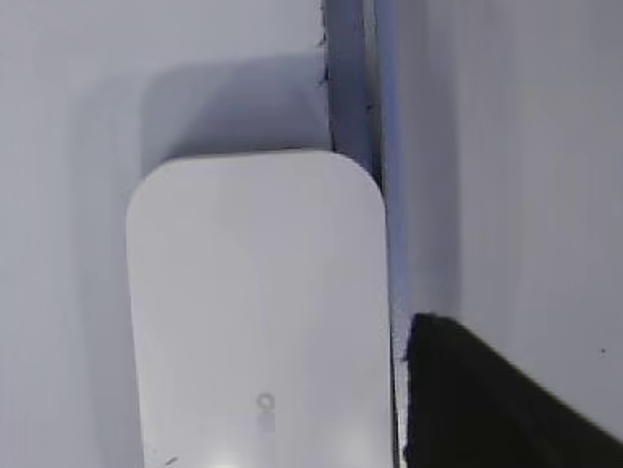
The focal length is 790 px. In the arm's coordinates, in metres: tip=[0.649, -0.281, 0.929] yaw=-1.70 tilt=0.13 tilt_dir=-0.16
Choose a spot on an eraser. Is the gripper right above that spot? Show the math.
Eraser: at (259, 378)
Going straight down, the gripper lands at: (186, 223)
Offset right in the image ≈ 0.018 m
Offset up in the image ≈ -0.040 m
Image right, in the arm's axes = (cos(yaw), sin(yaw)) = (cos(-1.70), sin(-1.70)) = (-0.129, -0.992)
Image up, in the arm's axes = (-sin(yaw), cos(yaw)) = (0.992, -0.129)
Move = offset right × image right + offset up × image up = 0.018 × (-0.129, -0.992) + (-0.040) × (0.992, -0.129) = (-0.042, -0.013) m
New position = tip + move = (0.649, -0.281) + (-0.042, -0.013) = (0.607, -0.294) m
Length of the move = √((-0.042)² + (-0.013)²) = 0.044 m
Lined up (within 0.02 m)? 0.044 ≥ 0.02, so no
